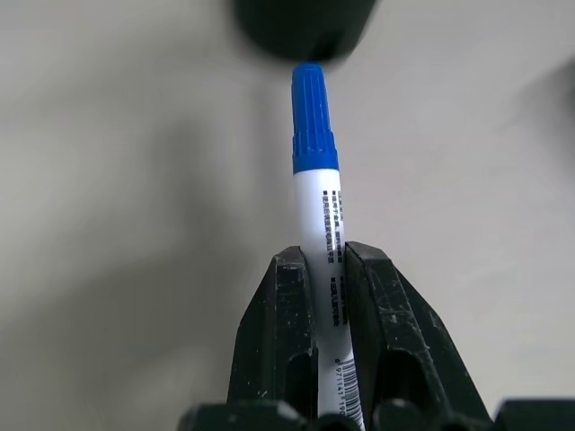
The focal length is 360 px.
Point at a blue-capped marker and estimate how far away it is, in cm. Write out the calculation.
Position in the image: (316, 166)
Edges: (302, 250), (344, 245)
Span in the image = √((344 − 302)² + (250 − 245)²) = 42 px
Real span ≈ 1.1 cm
Depth = focal length × real span ÷ span in the image = 360 × 1.1 ÷ 42 = 9.4 cm
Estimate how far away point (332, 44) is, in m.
0.14
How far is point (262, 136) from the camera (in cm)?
13.9
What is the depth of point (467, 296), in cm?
13.4
